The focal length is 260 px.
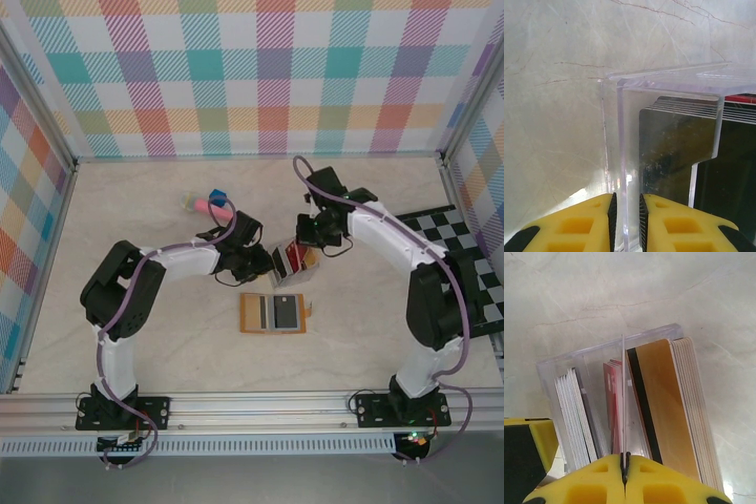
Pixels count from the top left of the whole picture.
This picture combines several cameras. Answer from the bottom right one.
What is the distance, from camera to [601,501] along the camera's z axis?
0.233 ft

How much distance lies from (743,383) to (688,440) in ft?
0.271

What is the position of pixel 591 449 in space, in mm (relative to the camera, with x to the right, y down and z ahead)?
(-23, 44, 155)

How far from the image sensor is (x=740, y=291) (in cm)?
17.1

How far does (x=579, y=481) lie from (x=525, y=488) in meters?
0.107

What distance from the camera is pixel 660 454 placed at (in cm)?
14.2

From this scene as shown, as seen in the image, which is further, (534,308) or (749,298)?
(534,308)

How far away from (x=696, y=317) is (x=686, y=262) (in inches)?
1.53

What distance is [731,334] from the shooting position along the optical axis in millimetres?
177

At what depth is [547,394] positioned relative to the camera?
8.55 inches

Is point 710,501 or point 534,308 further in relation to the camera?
point 534,308

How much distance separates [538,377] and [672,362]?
0.484 feet

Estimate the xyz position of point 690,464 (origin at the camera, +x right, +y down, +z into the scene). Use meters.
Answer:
(0.029, 0.041, 0.124)

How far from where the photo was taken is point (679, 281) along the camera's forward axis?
0.181 m

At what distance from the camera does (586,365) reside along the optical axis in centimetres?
20.8

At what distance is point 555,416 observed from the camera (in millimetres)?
182

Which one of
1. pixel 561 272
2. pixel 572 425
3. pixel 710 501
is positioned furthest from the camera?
pixel 561 272
